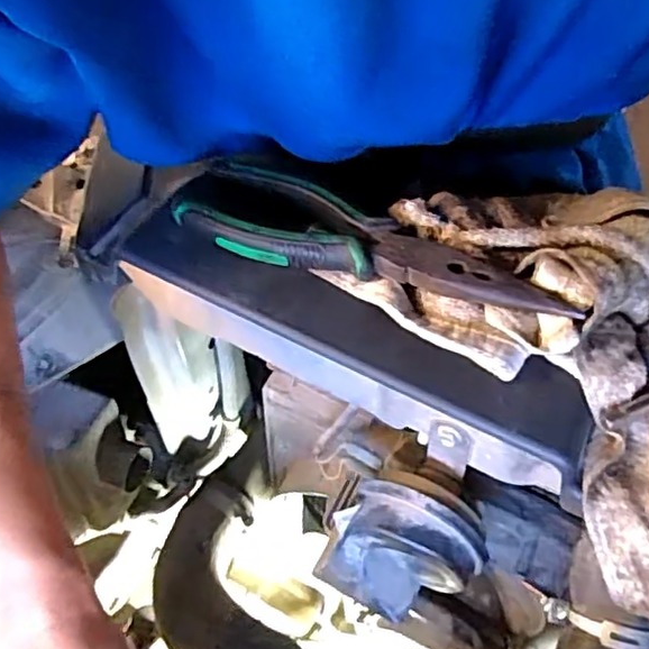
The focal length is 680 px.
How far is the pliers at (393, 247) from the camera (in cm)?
32.3
